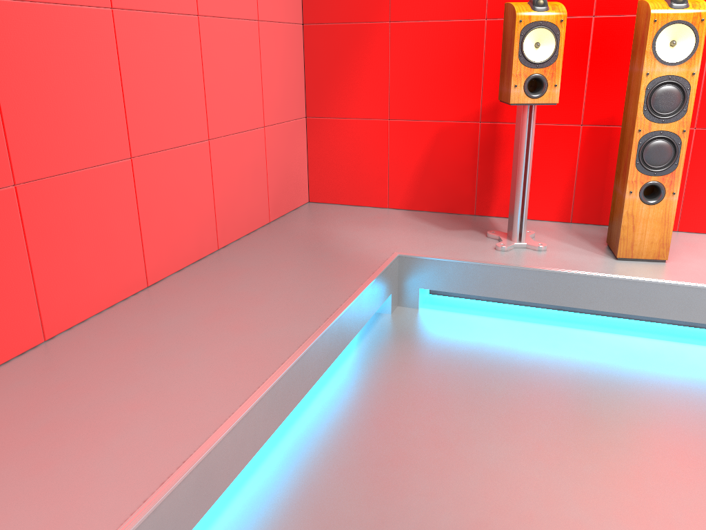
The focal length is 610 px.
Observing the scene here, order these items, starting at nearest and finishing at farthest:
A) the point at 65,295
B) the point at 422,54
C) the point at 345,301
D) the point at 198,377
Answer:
the point at 198,377
the point at 65,295
the point at 345,301
the point at 422,54

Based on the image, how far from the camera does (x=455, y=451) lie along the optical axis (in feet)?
5.86

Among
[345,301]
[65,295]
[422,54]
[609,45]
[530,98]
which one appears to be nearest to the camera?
[65,295]

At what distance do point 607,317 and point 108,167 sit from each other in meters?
2.11

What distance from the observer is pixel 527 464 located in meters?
1.73

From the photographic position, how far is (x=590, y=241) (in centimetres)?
288

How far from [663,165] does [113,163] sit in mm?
2111

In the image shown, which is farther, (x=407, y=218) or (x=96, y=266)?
(x=407, y=218)

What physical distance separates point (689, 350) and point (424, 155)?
5.35ft

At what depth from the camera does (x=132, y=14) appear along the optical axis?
7.00 ft

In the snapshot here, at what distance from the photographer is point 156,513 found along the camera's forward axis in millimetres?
1235

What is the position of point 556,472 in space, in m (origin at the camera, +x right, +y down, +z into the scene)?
(0.56, 0.57, 1.69)

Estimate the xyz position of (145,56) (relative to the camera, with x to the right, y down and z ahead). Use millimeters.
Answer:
(-755, -755, 2220)

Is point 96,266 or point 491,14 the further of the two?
point 491,14

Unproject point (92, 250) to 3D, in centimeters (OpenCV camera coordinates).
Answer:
(-89, -5, 208)

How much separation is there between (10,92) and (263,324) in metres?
1.00

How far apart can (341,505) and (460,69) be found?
2.33 m

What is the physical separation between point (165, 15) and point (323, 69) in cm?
124

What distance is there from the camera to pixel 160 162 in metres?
2.37

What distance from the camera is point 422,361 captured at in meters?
2.30

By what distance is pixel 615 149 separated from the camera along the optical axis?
300cm

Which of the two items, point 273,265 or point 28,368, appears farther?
point 273,265

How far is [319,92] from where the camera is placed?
3.45 metres
